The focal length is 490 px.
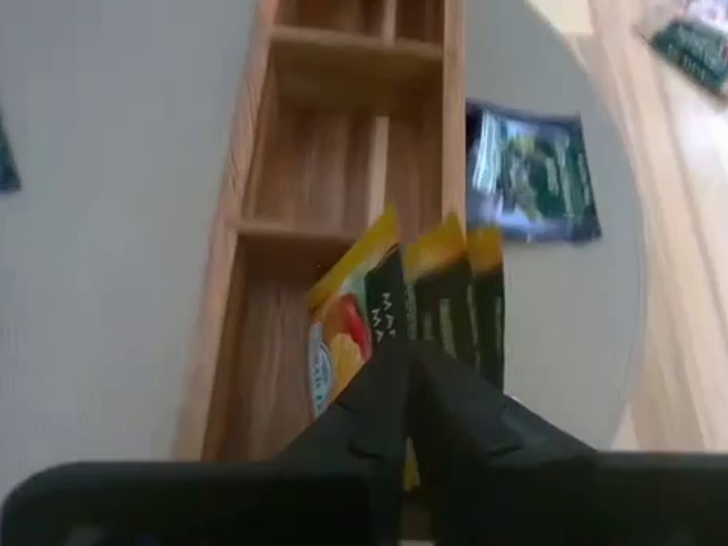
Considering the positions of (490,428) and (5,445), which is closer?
(490,428)

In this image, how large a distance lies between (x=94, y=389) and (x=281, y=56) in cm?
13.9

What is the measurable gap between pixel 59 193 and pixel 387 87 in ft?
0.456

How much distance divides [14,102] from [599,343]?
267 mm

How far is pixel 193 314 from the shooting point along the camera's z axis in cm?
18.7

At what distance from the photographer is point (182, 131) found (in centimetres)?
21.3

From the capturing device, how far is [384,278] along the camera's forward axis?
138 mm

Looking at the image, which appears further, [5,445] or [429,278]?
[5,445]

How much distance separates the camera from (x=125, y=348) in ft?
0.592

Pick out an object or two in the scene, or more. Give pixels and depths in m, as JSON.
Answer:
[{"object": "orange tea packet", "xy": [349, 328], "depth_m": 0.144}]

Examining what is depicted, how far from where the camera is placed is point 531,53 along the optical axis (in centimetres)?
24.8

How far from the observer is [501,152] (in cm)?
21.6

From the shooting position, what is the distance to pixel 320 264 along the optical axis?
17.0 centimetres

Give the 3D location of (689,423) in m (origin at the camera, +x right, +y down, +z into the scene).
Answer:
(0.130, 0.060, 0.193)

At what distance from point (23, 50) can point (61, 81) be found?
2.5 centimetres

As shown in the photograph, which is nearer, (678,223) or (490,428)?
(490,428)

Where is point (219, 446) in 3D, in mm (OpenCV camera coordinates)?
(-44, 53, 150)

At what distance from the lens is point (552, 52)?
0.820 ft
